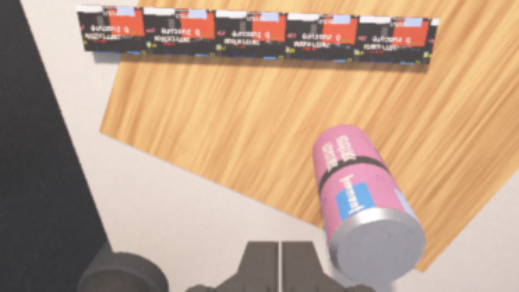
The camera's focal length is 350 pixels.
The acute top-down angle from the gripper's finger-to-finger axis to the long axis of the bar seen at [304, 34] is 2°.
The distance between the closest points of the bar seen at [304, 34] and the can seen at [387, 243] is 5.2 centimeters.
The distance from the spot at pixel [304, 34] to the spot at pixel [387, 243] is 16.0 centimeters.
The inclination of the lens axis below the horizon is 66°.
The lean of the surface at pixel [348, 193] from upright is 0°.
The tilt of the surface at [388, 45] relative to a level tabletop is 0°.
